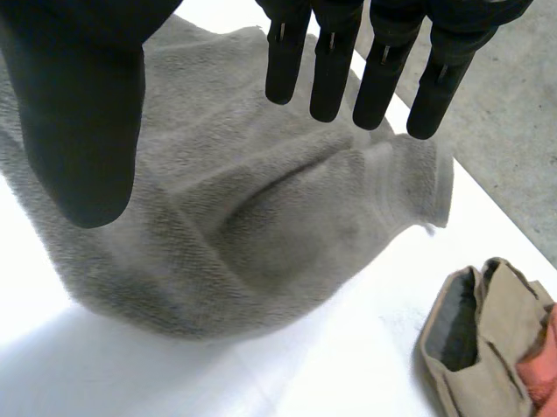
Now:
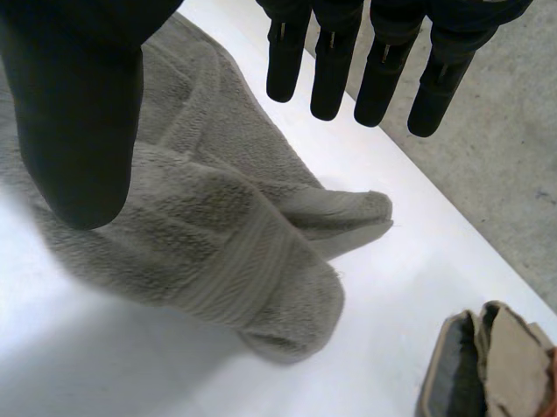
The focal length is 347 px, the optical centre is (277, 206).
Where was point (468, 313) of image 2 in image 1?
[470, 269]
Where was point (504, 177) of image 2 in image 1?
[519, 142]
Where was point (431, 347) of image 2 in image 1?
[433, 298]
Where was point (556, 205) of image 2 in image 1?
out of view
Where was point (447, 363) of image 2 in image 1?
[447, 311]
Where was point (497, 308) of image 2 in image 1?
[497, 263]
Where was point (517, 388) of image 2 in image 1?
[508, 331]
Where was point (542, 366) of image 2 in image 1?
[537, 317]
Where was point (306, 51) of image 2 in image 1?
hidden
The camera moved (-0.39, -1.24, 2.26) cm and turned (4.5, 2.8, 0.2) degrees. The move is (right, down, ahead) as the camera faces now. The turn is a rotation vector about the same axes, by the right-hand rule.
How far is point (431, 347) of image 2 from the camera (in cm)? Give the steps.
In image 1: (433, 298)
Lens distortion: small
With the camera's turn undone = (433, 298) rotated by (-4.5, -2.8, -0.2) degrees = (417, 325)
Shift in y = 325 - 347 = -22 px
Pixels from centre = 325 - 206 = 119 px
Depth = (focal length × move down - pixels from centre × move ahead) / shift = (347 × (-1.24) - 119 × 2.26) / (-22) = (-430.28 - 268.94) / (-22) = -699.22 / (-22) = 31.8 cm
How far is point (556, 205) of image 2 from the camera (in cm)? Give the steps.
In image 1: out of view, so can't triangulate
Estimated depth ≈ 51.0 cm
